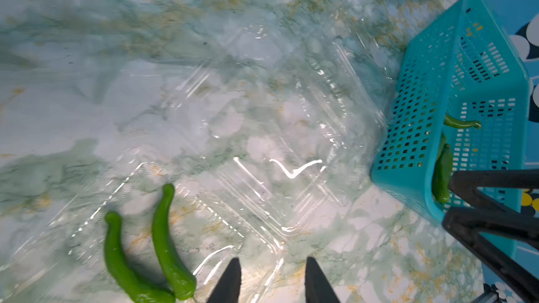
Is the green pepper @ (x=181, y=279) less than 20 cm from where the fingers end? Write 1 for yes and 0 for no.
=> 1
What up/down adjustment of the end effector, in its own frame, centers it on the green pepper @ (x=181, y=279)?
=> down: 10.5 cm
